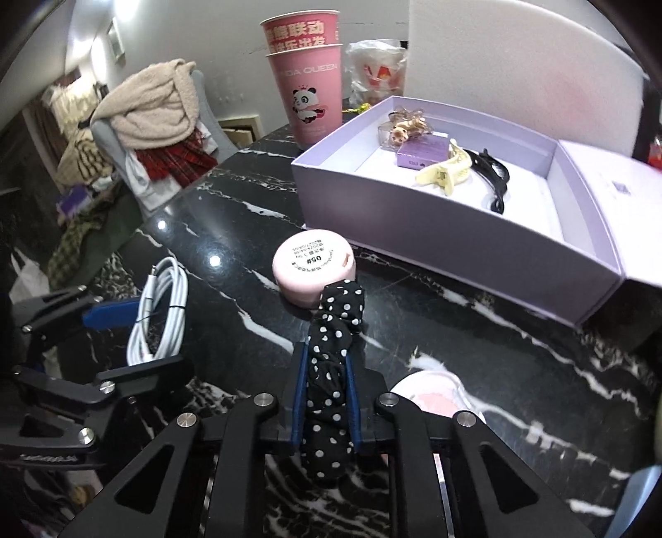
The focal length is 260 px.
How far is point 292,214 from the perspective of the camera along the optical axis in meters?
0.209

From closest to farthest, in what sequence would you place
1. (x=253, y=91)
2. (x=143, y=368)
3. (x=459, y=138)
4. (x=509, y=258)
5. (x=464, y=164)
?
1. (x=143, y=368)
2. (x=509, y=258)
3. (x=464, y=164)
4. (x=459, y=138)
5. (x=253, y=91)

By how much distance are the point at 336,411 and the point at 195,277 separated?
5.84 inches

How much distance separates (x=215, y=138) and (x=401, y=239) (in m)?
0.880

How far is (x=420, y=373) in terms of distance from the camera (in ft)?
0.362

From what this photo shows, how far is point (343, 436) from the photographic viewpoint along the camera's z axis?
0.304 ft

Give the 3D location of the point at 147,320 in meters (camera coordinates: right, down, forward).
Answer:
(-0.114, 0.024, 0.131)

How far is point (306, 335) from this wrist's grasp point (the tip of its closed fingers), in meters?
0.019

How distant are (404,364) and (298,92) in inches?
10.64

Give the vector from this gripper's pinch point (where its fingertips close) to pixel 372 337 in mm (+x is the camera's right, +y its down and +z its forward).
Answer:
(24, -7, 7)

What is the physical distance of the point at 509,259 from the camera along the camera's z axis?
4.51 inches

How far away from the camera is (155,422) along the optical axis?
114 millimetres

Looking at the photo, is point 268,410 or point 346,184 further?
point 346,184

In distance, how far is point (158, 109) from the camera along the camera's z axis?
539 millimetres

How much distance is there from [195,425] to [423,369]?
108 mm

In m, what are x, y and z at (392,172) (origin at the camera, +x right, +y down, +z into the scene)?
(0.064, -0.107, 0.226)

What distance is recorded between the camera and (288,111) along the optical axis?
0.246m

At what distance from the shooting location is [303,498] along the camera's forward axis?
0.289 feet

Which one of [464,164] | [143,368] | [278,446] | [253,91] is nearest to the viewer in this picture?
[278,446]

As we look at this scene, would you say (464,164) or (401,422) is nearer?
(401,422)

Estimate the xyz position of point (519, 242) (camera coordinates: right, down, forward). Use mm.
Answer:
(100, -21, 103)

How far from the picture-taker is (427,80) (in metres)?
0.251

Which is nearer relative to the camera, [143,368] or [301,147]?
[143,368]

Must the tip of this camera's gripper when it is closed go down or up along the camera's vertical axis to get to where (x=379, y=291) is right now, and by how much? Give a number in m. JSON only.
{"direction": "up", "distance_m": 0.031}

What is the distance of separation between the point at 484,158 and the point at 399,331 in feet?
0.680

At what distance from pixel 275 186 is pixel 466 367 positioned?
0.749ft

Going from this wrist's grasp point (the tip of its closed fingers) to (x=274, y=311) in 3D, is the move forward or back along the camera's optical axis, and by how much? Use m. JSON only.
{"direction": "forward", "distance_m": 0.025}
